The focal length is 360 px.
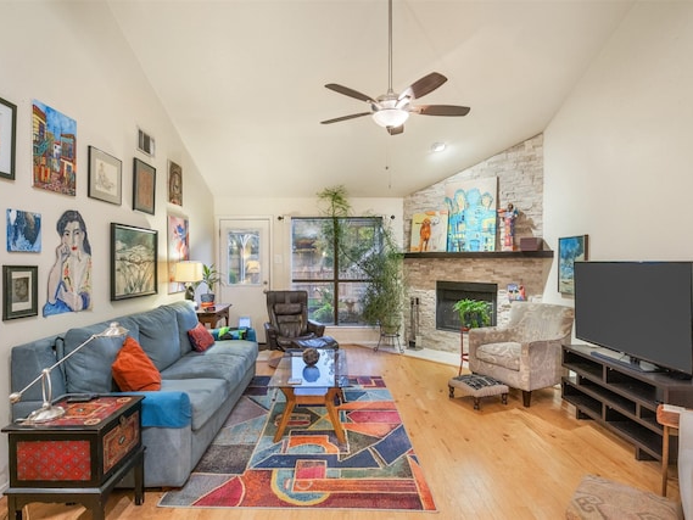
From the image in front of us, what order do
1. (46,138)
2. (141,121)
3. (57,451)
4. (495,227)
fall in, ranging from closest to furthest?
1. (57,451)
2. (46,138)
3. (141,121)
4. (495,227)

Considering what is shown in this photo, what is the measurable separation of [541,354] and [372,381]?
1765mm

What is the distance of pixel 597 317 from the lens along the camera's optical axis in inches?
123

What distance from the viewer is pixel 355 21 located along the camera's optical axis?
2898 mm

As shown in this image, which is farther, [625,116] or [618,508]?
[625,116]

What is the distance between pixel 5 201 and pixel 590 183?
184 inches

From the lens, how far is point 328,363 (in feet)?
11.2

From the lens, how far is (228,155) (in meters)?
4.77

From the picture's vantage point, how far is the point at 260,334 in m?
5.83

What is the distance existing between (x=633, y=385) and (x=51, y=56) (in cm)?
479

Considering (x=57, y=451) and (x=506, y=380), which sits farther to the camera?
(x=506, y=380)

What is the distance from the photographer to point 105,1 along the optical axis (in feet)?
9.30

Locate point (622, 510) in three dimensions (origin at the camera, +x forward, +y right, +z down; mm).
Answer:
(1916, 1429, 1300)

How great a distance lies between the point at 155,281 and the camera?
379cm

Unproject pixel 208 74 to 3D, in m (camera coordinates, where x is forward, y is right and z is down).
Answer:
(3.42, -1.31, -1.76)

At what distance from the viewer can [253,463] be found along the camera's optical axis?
2464 millimetres

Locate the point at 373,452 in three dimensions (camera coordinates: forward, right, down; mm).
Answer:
(2621, 191, 1388)

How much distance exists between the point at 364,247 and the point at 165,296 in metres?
3.07

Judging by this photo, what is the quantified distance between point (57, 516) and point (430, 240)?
4949 millimetres

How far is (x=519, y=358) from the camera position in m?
3.53

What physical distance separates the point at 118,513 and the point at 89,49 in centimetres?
322

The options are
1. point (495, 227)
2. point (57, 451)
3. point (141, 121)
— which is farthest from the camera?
point (495, 227)

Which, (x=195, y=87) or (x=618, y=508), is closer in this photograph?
(x=618, y=508)
